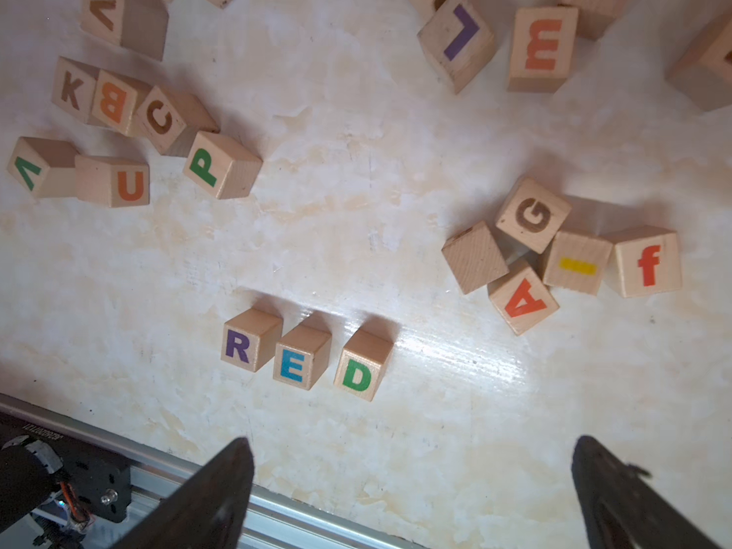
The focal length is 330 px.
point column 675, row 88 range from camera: 160 mm
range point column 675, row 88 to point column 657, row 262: 91 mm
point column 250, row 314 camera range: 268 mm
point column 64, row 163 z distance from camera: 276 mm
